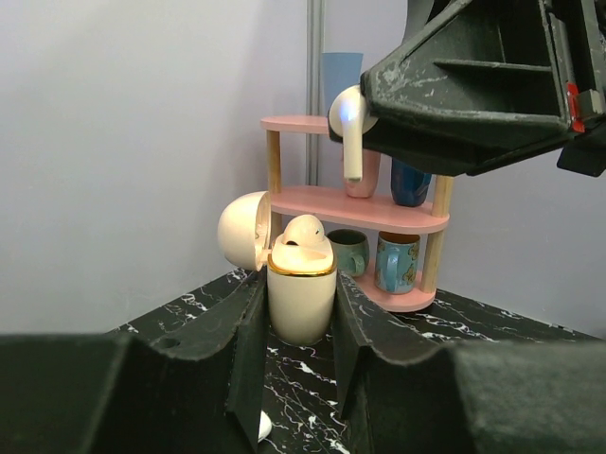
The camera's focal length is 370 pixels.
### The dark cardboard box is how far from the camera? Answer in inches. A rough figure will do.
dark cardboard box not visible

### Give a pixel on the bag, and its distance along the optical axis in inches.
not in this picture

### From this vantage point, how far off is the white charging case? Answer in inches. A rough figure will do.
about 4 inches

